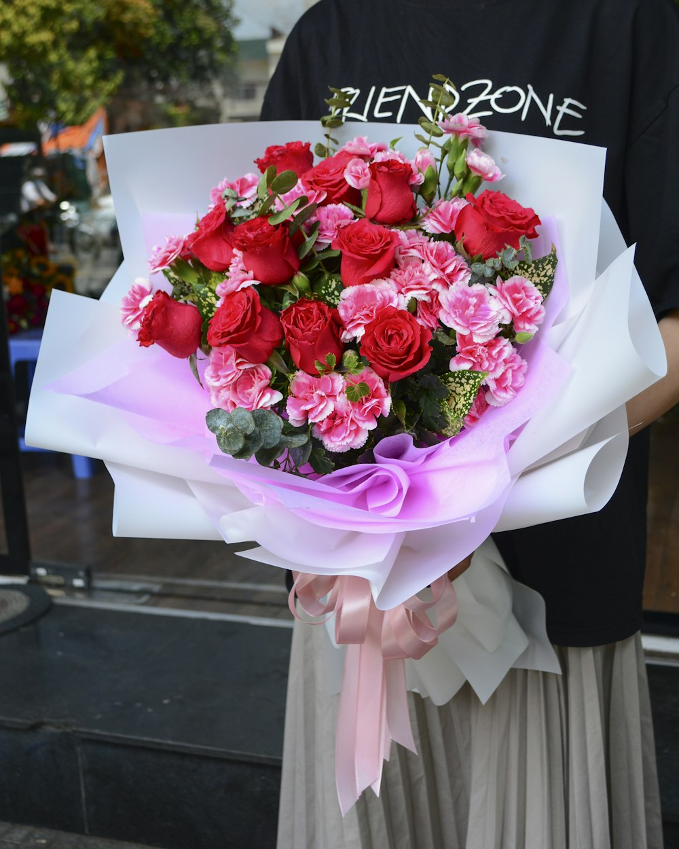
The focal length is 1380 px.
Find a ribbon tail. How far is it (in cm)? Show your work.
Position in the image: (360, 717)
Endpoints: (343, 814), (373, 607)
Apparent size = √((373 − 343)² + (814 − 607)²) = 209 px
Actual size ≈ 20.9 cm
Depth = focal length × actual size / apparent size = 1380 × 20.9 / 209 = 138.0 cm
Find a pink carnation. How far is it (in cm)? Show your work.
Position in the image: (238, 382)
Endpoints: (208, 365), (276, 403)
Apparent size = √((276 − 208)² + (403 − 365)²) = 78 px
Actual size ≈ 7.0 cm
Depth = focal length × actual size / apparent size = 1380 × 7.0 / 78 = 123.8 cm
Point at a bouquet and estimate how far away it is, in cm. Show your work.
Position in the image: (358, 382)
Endpoints: (144, 138), (552, 667)
Apparent size = √((552 − 144)² + (667 − 138)²) = 668 px
Actual size ≈ 60.3 cm
Depth = focal length × actual size / apparent size = 1380 × 60.3 / 668 = 124.6 cm
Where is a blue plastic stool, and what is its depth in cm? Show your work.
Position in the image: (30, 356)
Endpoints: (16, 333), (77, 477)
Apparent size = √((77 − 16)² + (477 − 333)²) = 156 px
Actual size ≈ 38.0 cm
Depth = focal length × actual size / apparent size = 1380 × 38.0 / 156 = 336.2 cm
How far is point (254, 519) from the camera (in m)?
1.22
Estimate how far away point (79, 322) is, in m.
1.38
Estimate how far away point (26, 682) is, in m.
2.61
